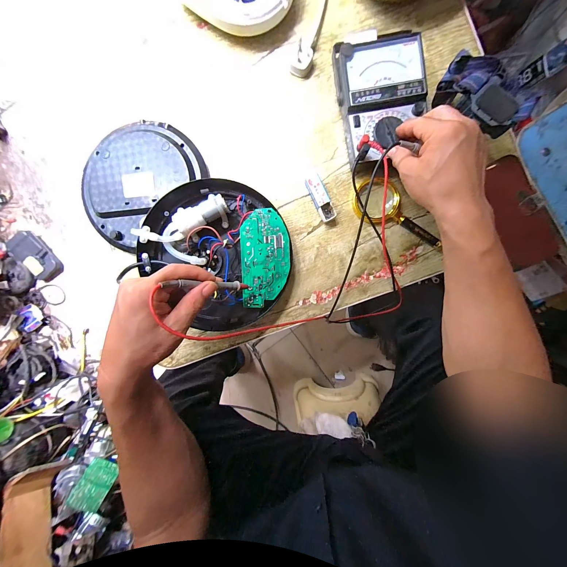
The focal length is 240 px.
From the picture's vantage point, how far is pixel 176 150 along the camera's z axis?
1.275 feet

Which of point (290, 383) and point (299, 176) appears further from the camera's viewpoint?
point (290, 383)

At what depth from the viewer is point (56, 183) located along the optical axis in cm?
95.1

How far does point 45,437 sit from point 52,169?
0.961 metres

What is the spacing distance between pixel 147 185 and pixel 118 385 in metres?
0.307

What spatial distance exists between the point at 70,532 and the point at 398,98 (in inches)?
51.82

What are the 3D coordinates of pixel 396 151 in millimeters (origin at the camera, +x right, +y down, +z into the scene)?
(153, -178, 329)

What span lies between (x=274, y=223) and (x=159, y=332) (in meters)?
0.212

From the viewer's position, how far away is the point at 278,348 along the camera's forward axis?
34.96 inches

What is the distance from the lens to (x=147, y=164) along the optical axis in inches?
15.45

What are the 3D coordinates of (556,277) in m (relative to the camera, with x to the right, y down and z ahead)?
(0.620, -0.013, 0.553)

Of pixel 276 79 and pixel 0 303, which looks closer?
pixel 276 79

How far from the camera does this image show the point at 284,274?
0.359m

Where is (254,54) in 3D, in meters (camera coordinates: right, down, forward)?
(-0.047, -0.375, 0.398)

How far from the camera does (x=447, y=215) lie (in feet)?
0.900

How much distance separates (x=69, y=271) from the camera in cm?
94.2

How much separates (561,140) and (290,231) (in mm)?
442

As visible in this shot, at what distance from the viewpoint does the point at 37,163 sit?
0.919 meters

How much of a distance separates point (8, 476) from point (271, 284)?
1014 millimetres

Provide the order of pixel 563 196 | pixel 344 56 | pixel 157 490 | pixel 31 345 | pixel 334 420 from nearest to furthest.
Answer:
1. pixel 157 490
2. pixel 344 56
3. pixel 563 196
4. pixel 334 420
5. pixel 31 345

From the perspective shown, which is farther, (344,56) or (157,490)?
(344,56)

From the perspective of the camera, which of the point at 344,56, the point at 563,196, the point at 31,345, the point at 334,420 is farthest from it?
the point at 31,345

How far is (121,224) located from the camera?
0.405 metres
